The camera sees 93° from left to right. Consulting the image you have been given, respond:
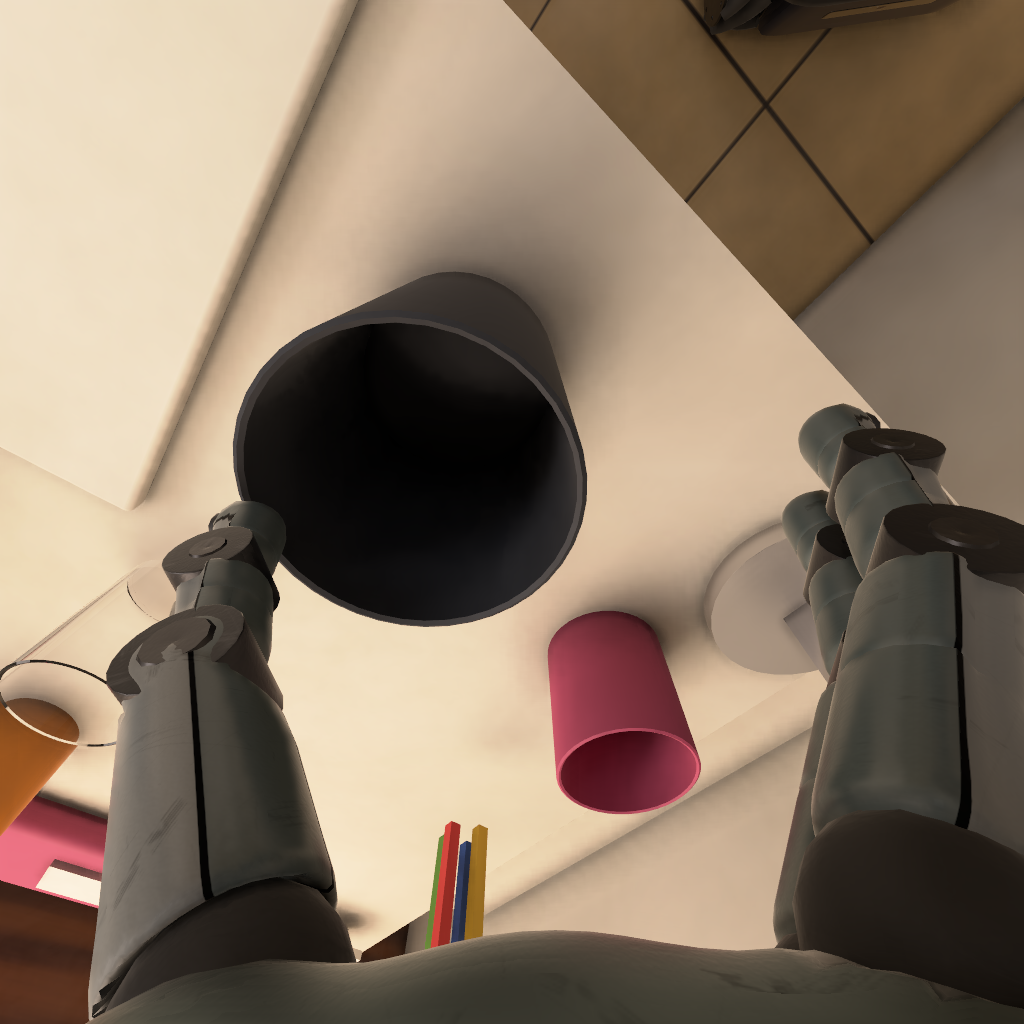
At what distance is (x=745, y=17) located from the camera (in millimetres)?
645

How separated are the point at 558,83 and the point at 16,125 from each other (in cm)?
21.3

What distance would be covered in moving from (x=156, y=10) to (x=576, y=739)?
1.157ft

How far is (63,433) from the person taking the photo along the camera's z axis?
253 mm

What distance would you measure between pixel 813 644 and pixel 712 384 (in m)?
0.165

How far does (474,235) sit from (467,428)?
8.9 centimetres

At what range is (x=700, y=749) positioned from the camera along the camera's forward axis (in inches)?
19.66

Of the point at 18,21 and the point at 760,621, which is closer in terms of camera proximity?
the point at 18,21

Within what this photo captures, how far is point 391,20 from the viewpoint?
0.185 metres

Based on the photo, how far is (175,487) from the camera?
0.286 m

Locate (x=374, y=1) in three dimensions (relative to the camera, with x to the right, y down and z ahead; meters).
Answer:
(-0.052, -0.191, 0.182)

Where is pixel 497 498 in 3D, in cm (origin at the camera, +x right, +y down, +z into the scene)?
(-0.7, -0.6, 22.8)

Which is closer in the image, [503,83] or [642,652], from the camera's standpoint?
[503,83]

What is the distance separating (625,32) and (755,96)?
0.221 metres

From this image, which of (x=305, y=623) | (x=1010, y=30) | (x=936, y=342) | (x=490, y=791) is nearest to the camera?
(x=305, y=623)

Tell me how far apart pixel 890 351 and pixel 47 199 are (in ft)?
2.834

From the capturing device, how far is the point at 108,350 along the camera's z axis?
0.762 feet

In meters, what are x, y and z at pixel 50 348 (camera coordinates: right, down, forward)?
(-0.220, -0.078, 0.232)

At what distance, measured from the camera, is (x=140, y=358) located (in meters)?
0.234

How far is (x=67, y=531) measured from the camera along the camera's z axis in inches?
11.88

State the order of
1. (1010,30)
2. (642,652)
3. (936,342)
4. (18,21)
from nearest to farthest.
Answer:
(18,21)
(642,652)
(936,342)
(1010,30)

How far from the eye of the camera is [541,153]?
205 mm

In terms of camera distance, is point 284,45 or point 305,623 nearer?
point 284,45
